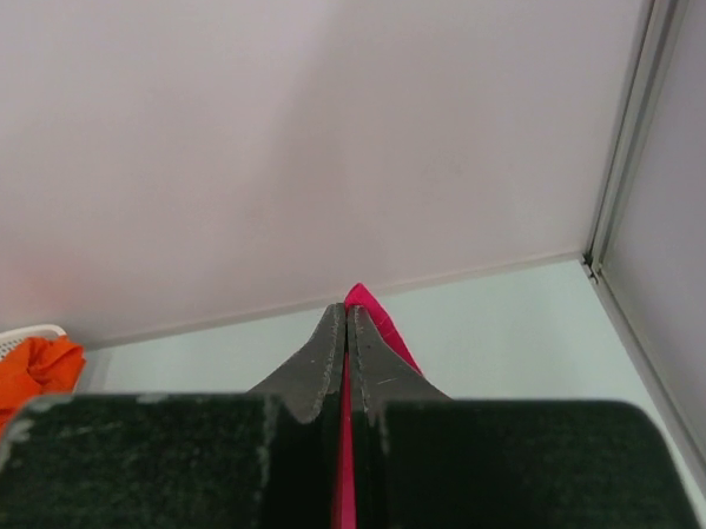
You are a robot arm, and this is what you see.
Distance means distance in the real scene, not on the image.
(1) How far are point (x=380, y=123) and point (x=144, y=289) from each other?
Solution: 0.520 m.
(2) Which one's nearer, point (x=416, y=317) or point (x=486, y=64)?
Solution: Point (x=486, y=64).
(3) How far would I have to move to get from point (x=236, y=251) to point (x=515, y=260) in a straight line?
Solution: 0.491 m.
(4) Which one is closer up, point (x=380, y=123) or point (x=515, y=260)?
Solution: Point (x=380, y=123).
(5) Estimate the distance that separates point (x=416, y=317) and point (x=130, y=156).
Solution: 0.510 m.
